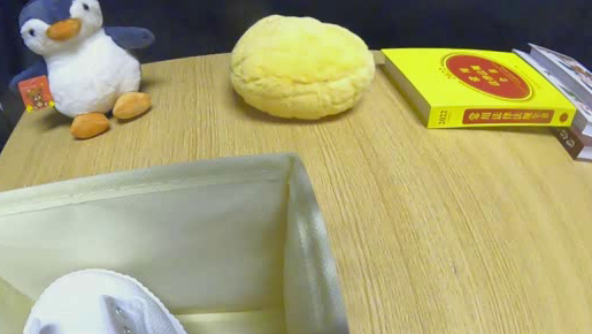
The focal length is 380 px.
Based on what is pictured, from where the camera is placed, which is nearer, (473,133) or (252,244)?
(252,244)

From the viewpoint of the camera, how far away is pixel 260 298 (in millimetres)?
230

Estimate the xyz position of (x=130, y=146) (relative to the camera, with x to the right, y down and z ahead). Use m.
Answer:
(-0.191, -0.034, 0.418)

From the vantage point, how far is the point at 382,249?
1.073 ft

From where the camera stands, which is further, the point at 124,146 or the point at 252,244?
the point at 124,146

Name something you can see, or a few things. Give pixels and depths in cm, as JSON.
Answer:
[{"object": "wooden bench", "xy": [487, 295], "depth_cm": 29.7}, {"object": "round yellow cushion", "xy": [301, 66], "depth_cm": 38.8}, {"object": "plush penguin", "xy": [79, 62], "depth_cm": 38.1}, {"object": "yellow book", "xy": [476, 88], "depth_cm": 47.1}]

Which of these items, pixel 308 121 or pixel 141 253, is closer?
pixel 141 253

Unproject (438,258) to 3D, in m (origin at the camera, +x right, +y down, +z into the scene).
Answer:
(0.135, 0.086, 0.323)

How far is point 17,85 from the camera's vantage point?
37.0 centimetres

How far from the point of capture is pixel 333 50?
39.4 centimetres

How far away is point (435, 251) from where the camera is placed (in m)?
0.33

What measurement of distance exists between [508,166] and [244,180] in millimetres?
398

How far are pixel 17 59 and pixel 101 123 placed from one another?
45.7cm

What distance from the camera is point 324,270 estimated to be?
0.408 feet

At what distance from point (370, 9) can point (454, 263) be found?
0.52m

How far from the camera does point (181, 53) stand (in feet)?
2.19

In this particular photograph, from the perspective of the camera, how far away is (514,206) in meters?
0.38

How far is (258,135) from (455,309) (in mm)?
290
